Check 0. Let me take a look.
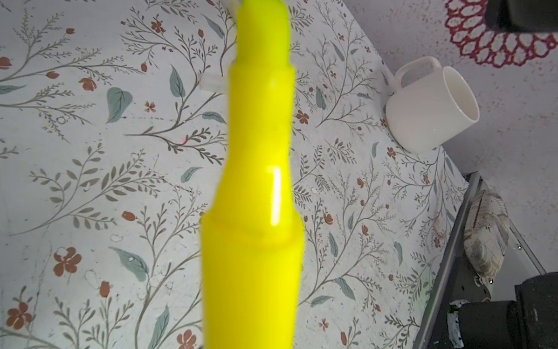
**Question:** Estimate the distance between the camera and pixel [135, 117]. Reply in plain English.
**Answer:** From the lens, pixel [135, 117] is about 24.5cm away.

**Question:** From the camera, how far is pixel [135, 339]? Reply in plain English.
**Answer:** The range from the camera to pixel [135, 339] is 19.2cm.

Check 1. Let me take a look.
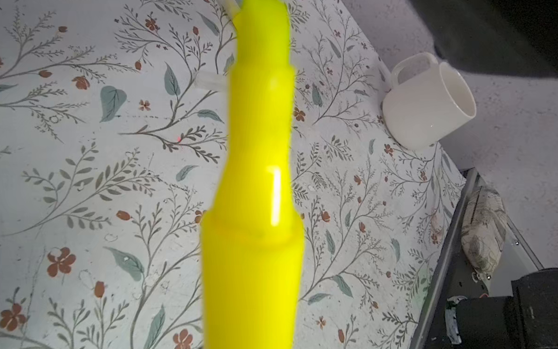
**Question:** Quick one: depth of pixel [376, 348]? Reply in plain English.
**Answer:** Pixel [376, 348] has a depth from the camera of 31.0cm.

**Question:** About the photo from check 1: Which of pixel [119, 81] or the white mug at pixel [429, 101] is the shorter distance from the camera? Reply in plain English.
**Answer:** Looking at pixel [119, 81] and the white mug at pixel [429, 101], the camera sits closer to pixel [119, 81].

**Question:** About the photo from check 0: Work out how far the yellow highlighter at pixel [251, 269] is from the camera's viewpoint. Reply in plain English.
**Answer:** As far as I can tell, the yellow highlighter at pixel [251, 269] is 4.7cm from the camera.

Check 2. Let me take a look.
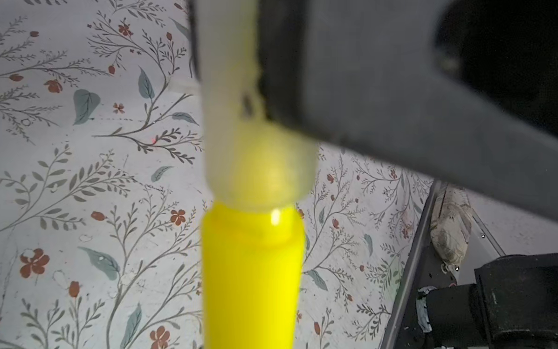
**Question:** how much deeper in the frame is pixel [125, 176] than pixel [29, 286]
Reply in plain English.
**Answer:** Subtracting the depth of pixel [29, 286] from that of pixel [125, 176] gives 6.1cm.

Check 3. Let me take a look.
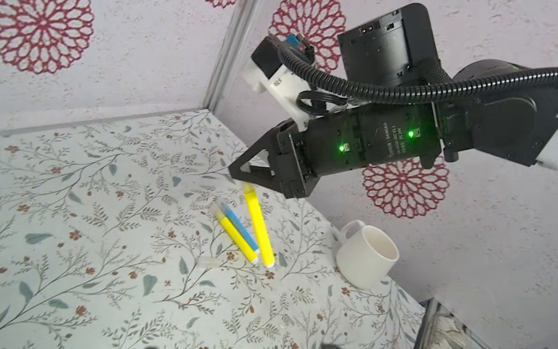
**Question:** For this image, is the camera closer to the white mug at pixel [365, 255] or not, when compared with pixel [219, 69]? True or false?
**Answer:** true

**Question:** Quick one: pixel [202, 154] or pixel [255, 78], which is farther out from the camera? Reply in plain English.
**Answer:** Of pixel [255, 78] and pixel [202, 154], the one sitting further away is pixel [202, 154].

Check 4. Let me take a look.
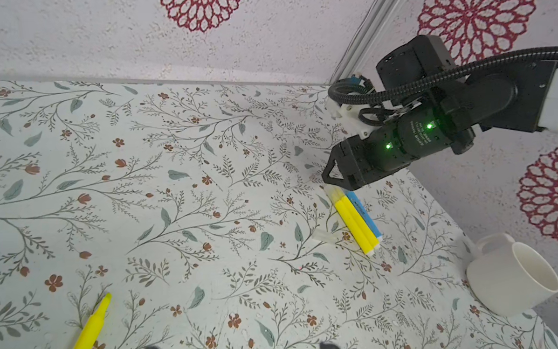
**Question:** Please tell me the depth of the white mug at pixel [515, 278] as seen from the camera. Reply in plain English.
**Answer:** From where the picture was taken, the white mug at pixel [515, 278] is about 52.5cm away.

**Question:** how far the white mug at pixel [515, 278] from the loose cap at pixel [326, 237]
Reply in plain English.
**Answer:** The straight-line distance between the white mug at pixel [515, 278] and the loose cap at pixel [326, 237] is 30.4cm.

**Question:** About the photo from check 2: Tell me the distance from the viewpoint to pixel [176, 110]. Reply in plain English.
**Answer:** From the lens, pixel [176, 110] is about 28.7cm away.

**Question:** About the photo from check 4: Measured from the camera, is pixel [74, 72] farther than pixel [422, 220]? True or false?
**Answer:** false

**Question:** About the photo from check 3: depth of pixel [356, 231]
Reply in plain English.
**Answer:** The distance between the lens and pixel [356, 231] is 68.1cm.

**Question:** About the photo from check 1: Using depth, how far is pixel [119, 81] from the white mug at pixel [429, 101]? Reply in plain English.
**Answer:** Between pixel [119, 81] and the white mug at pixel [429, 101], the distance is 38.0cm.

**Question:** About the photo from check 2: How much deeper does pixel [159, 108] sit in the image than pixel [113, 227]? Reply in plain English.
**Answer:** How much farther pixel [159, 108] is than pixel [113, 227] from the camera: 6.0cm.

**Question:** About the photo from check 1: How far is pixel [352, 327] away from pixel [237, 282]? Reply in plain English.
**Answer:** The actual distance between pixel [352, 327] and pixel [237, 282] is close to 29.2cm.

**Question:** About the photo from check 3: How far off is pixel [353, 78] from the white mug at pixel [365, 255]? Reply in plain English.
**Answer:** Measured point to point, the white mug at pixel [365, 255] and pixel [353, 78] are 40.6cm apart.

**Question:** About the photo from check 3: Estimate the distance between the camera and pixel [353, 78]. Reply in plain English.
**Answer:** Relative to the camera, pixel [353, 78] sits at a depth of 28.6cm.

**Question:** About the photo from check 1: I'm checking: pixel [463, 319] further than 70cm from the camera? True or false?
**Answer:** false

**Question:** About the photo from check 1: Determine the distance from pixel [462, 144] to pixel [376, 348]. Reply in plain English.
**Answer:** The direct distance between pixel [462, 144] and pixel [376, 348] works out to 44.3cm.

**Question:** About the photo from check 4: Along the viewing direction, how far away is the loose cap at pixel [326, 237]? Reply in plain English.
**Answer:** In camera coordinates, the loose cap at pixel [326, 237] has a depth of 49.5cm.

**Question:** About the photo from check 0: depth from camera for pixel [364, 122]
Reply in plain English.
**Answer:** Along the camera's viewing axis, pixel [364, 122] is 44.1cm out.

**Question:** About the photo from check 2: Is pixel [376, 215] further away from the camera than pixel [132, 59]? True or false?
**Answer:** true

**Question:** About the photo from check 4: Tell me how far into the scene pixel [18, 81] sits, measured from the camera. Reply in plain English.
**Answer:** Pixel [18, 81] has a depth from the camera of 43.3cm.

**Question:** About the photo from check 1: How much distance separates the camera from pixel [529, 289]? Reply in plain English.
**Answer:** Looking through the camera, pixel [529, 289] is about 32.2cm away.

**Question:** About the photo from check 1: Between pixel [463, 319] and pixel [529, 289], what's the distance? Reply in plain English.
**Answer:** Measured in 3D, the distance from pixel [463, 319] to pixel [529, 289] is 7.5cm.

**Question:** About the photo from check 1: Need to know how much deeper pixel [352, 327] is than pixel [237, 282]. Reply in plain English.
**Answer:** The front-to-back separation from pixel [237, 282] back to pixel [352, 327] is 25.5cm.

